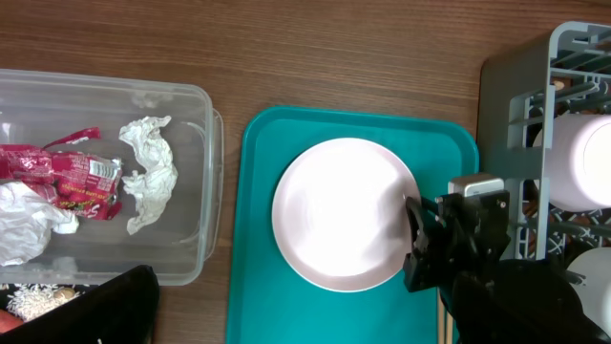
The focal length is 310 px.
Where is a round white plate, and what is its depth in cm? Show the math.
Pixel: (340, 224)
Edges: (330, 290), (357, 138)
Apparent size = sqrt((357 - 330)**2 + (290 - 138)**2) = 154 px
Physical size ~ 18.7 cm
Distance from the camera = focal length * physical size / apparent size = 310 * 18.7 / 154 = 37.6 cm
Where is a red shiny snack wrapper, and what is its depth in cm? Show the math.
Pixel: (73, 178)
Edges: (55, 206), (64, 152)
Apparent size = sqrt((64 - 55)**2 + (206 - 152)**2) = 55 px
Physical size ~ 6.1 cm
Distance from the camera = focal length * physical size / apparent size = 310 * 6.1 / 55 = 34.4 cm
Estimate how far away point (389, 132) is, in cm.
40.5
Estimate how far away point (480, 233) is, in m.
0.274
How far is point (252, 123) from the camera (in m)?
0.379
